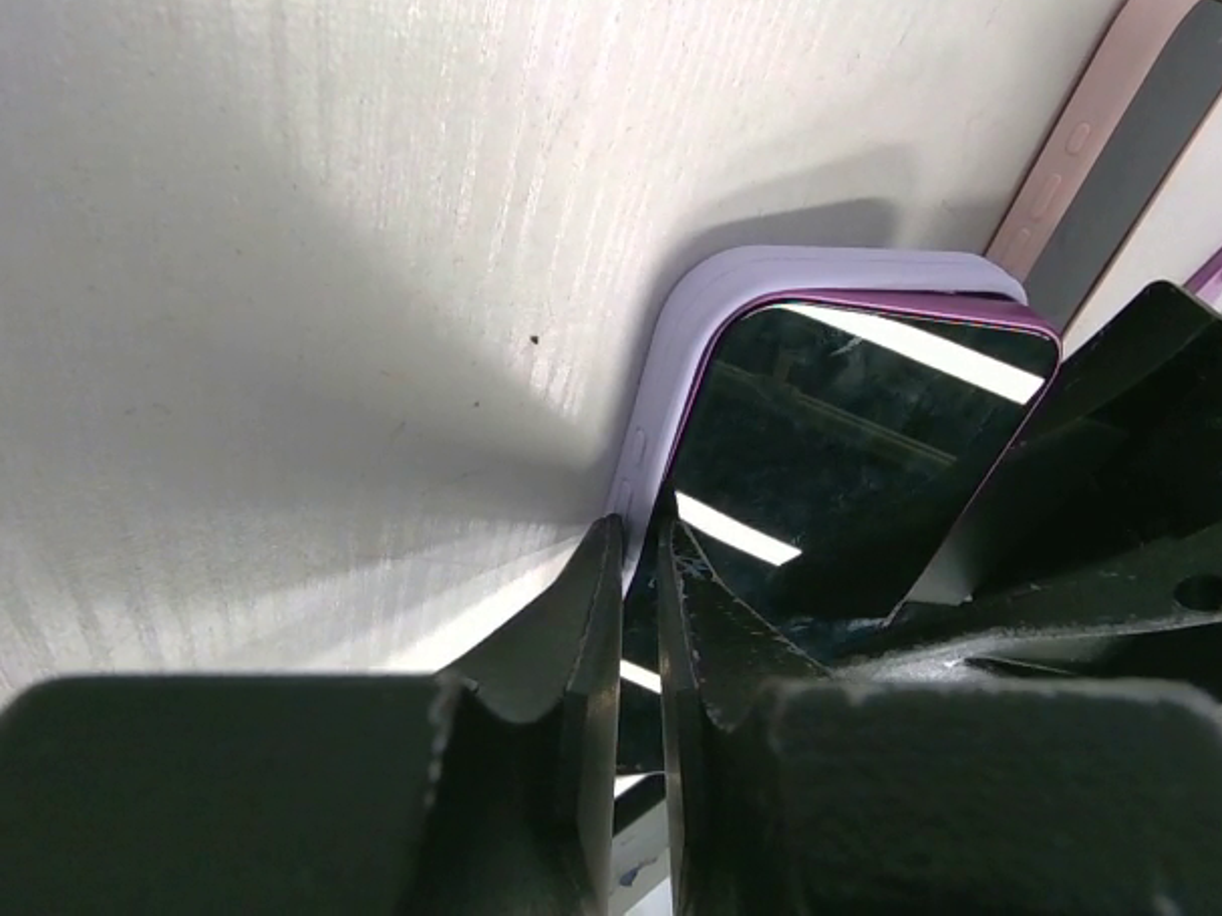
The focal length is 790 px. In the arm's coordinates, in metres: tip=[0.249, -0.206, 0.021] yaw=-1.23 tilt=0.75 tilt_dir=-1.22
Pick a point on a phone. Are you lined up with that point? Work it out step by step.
Phone: at (1188, 29)
Spot straight below the gripper: (640, 536)
Gap right in the image ~ 0.149 m
Gap up in the image ~ 0.054 m
Image right, in the arm's axes = (cos(yaw), sin(yaw)) = (cos(-1.23), sin(-1.23)) = (0.334, -0.942)
Image up, in the arm's axes = (-sin(yaw), cos(yaw)) = (0.942, 0.334)
Move = gap right * image right + gap up * image up = 0.149 * (0.334, -0.942) + 0.054 * (0.942, 0.334) = (0.101, -0.122) m
New position = tip + move = (0.249, -0.206) + (0.101, -0.122) = (0.350, -0.328) m
Distance to move = sqrt(0.101**2 + (-0.122)**2) = 0.158 m
Lined up (within 0.02 m)? 0.158 >= 0.02, so no
